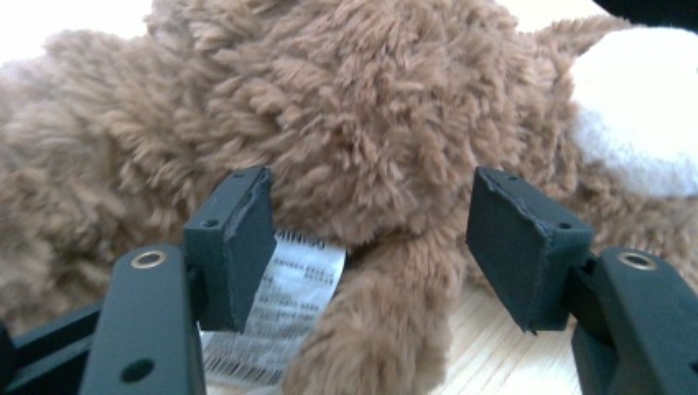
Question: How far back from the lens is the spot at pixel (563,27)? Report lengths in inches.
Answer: 6.8in

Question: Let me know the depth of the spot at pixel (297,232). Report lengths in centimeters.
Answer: 13.4cm

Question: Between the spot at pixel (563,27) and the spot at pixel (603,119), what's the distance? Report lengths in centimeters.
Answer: 5.3cm

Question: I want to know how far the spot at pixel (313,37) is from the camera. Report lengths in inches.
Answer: 5.0in

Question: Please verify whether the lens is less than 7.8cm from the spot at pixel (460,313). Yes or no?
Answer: No

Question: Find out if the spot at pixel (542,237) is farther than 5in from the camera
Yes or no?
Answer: No

